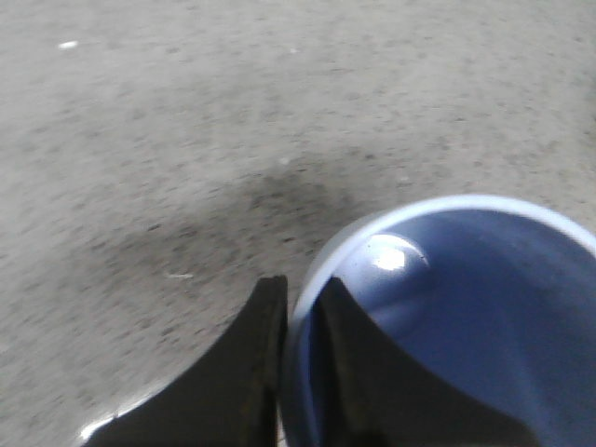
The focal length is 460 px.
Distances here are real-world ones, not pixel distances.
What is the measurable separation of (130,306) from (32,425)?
0.203 ft

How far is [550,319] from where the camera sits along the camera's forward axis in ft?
0.420

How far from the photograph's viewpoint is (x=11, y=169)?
209 mm

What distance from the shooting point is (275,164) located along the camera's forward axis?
0.230 metres

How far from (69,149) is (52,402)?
0.112 m

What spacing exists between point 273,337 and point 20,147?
0.594ft

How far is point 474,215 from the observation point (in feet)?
0.416

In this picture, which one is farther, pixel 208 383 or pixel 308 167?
pixel 308 167

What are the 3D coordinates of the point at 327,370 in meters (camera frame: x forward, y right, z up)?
(0.088, 0.005, -0.032)

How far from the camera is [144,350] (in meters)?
0.208

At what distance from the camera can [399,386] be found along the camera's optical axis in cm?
7.0

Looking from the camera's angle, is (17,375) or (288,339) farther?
(17,375)

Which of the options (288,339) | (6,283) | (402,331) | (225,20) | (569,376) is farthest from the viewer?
(225,20)

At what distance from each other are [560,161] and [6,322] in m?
0.289

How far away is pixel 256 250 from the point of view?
8.76 inches

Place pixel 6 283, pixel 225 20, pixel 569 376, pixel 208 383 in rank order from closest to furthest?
pixel 208 383, pixel 569 376, pixel 6 283, pixel 225 20

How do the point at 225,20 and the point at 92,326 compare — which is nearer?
the point at 92,326

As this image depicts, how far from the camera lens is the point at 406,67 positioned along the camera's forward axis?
25.1 cm

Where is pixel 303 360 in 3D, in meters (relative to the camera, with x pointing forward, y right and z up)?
(0.102, 0.001, -0.035)

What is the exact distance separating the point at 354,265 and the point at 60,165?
0.143m

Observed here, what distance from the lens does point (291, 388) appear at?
9.9 cm

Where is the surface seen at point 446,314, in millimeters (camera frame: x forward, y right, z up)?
(170, 55, -41)

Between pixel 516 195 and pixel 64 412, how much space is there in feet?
0.802
